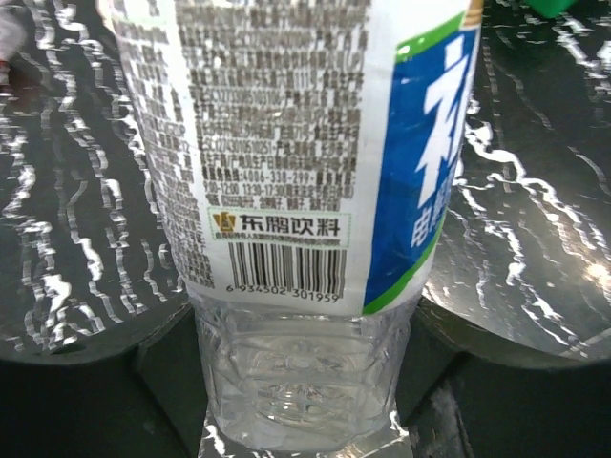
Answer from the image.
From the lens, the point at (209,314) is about 9.0 centimetres away.
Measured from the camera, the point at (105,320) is 39.6 centimetres away.
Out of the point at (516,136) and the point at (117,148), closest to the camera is the point at (516,136).
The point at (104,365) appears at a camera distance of 6.1 centimetres.
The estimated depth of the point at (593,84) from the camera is 34.1 centimetres.
